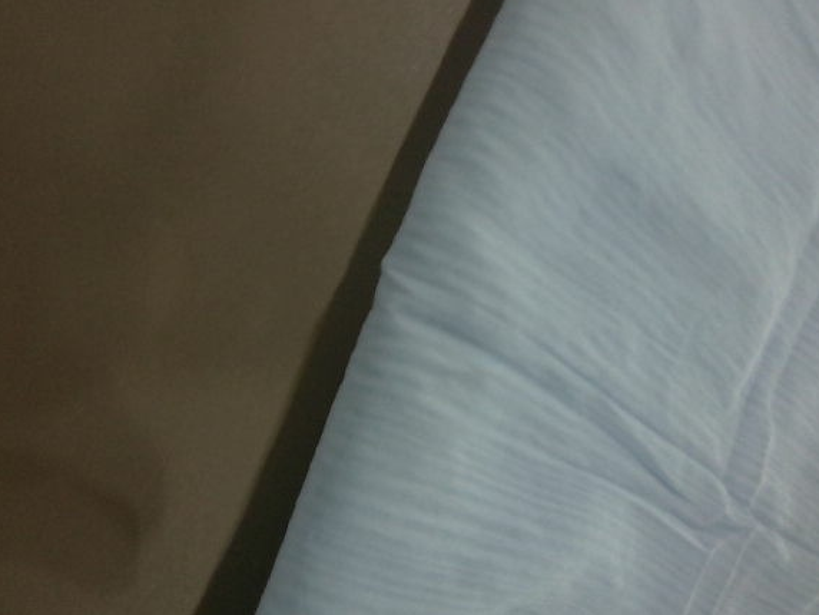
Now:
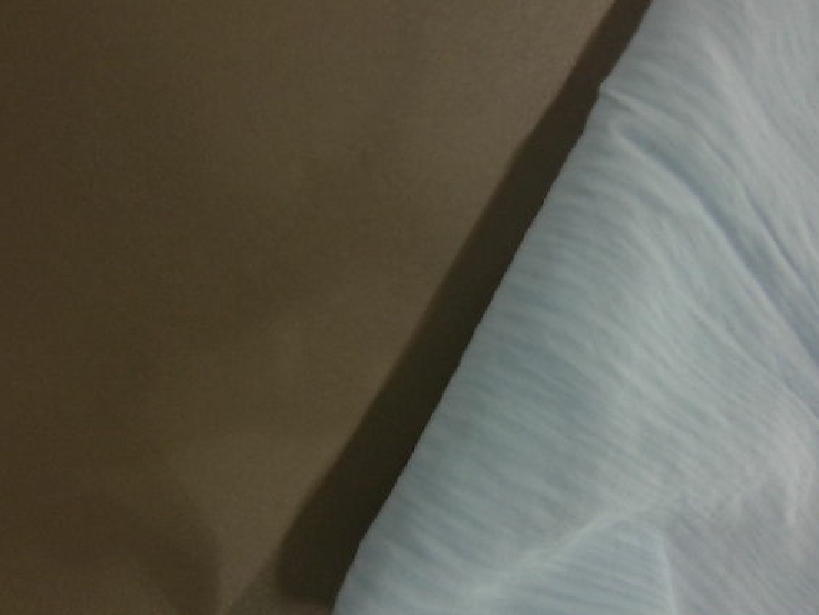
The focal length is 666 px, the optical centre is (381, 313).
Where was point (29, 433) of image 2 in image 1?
out of view
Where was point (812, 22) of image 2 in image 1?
[567, 169]
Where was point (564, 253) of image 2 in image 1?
[364, 431]
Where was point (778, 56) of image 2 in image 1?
[538, 208]
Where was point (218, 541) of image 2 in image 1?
out of view
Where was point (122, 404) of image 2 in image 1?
out of view
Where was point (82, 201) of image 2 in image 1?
out of view
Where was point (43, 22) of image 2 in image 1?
out of view
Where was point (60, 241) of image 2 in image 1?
out of view
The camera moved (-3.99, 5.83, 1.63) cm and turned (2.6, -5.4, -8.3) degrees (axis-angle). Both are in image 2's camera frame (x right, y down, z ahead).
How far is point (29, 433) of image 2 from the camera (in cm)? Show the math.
Same point in image 1: out of view, so can't triangulate
Depth by eye ≈ 13.6 cm
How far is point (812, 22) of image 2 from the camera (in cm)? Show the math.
Same point in image 1: (567, 169)
Lens distortion: small
With the camera's turn undone = (567, 169) rotated by (-2.6, 5.4, 8.3) degrees = (652, 230)
Parallax in y = 230 − 22 = 208 px
Pixels from centre = 230 − 313 = -83 px
Depth = (focal length × move down − pixels from centre × move ahead) / parallax = (666 × 5.83 − (-83) × 1.63) / 208 = (3882.78 − (-135.29)) / 208 = 4018.07 / 208 = 19.3 cm
